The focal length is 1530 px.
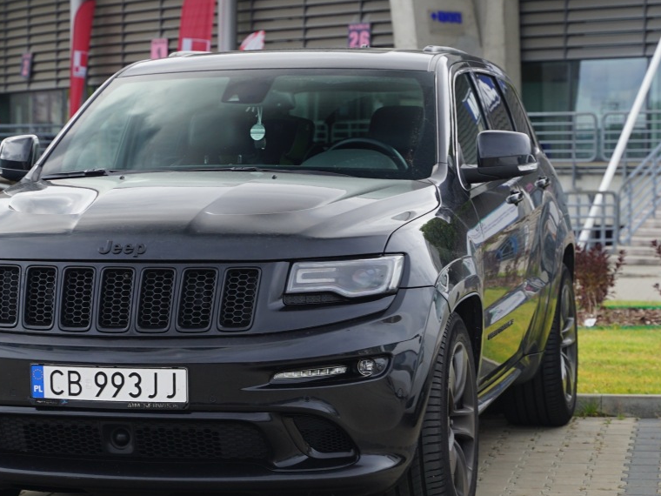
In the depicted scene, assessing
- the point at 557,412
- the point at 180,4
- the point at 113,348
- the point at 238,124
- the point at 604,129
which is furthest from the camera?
the point at 180,4

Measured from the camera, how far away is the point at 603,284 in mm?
14624

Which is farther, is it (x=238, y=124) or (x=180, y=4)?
(x=180, y=4)

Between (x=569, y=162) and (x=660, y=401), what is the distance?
2223cm

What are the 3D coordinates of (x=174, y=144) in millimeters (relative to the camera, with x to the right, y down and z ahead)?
(-659, -436, 6445)

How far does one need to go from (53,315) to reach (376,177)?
154cm

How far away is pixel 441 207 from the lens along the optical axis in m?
5.85

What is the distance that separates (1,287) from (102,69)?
36579mm

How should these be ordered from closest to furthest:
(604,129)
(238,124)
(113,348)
(113,348) < (238,124) < (604,129)

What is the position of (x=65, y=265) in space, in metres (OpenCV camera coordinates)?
(-0.91, 0.06, 5.23)

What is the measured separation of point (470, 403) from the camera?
19.3ft

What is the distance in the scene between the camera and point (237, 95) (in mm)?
6594

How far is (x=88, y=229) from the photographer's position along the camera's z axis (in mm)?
5312

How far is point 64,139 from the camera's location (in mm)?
6686

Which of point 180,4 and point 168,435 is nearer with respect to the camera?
point 168,435

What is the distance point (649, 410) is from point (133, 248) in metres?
4.47

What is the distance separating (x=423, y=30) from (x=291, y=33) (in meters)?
6.06

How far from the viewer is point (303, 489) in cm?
513

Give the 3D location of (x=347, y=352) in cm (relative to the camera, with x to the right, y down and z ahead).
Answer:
(6, 35, 505)

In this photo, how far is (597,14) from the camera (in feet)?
107

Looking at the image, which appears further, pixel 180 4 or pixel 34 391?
pixel 180 4

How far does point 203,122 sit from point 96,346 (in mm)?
1657

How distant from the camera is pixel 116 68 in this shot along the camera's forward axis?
39.8 m
